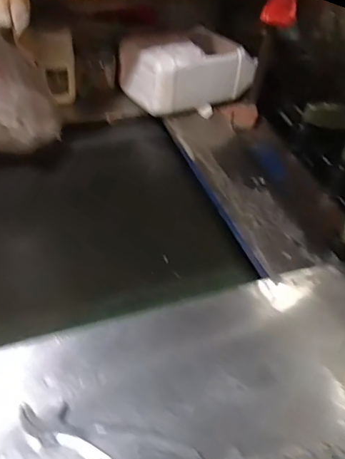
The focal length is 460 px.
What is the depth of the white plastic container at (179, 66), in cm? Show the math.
Endpoints: (118, 79), (257, 62)
Real size ≈ 30.8 cm
Size in pixels = √((257 - 118)² + (79 - 62)²) = 140 px
Distance from the camera = focal length × real size / size in pixels = 460 × 30.8 / 140 = 101.2 cm
